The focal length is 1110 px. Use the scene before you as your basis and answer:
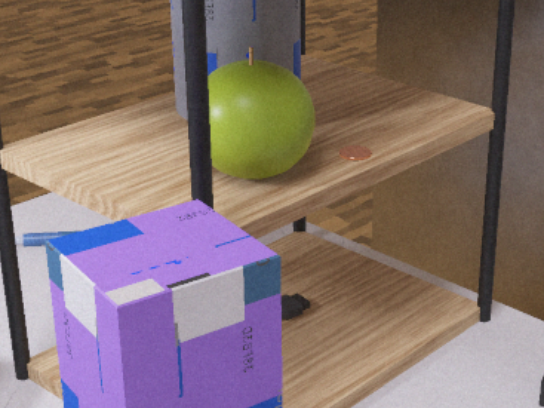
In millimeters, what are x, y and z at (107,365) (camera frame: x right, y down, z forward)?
(-65, 65, 451)

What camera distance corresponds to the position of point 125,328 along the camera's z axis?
431 millimetres

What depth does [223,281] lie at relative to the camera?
0.449 m

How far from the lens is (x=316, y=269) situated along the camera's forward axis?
884 mm

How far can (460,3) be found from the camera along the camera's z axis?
1234 millimetres

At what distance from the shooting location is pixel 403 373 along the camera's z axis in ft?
2.520

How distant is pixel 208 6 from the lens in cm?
68.8

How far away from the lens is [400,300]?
2.743 ft

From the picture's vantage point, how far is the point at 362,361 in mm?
762

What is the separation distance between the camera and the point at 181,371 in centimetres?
45.4
